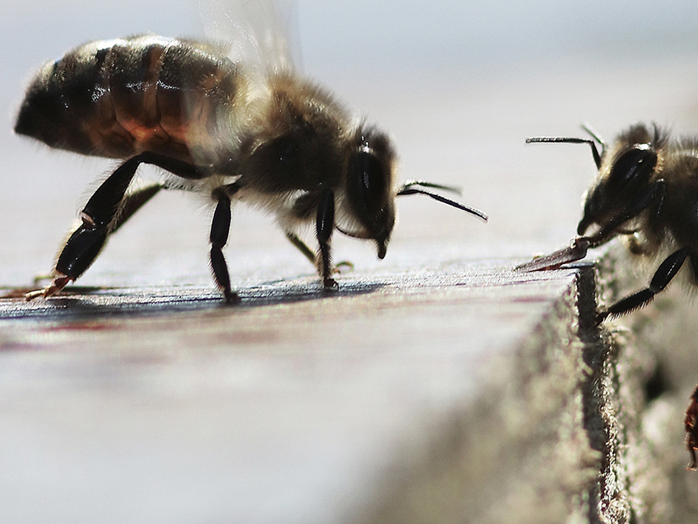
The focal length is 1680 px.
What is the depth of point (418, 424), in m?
0.03
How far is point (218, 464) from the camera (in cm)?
3.1
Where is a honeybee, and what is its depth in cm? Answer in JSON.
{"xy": [218, 135], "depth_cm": 5.7}
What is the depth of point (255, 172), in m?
0.06
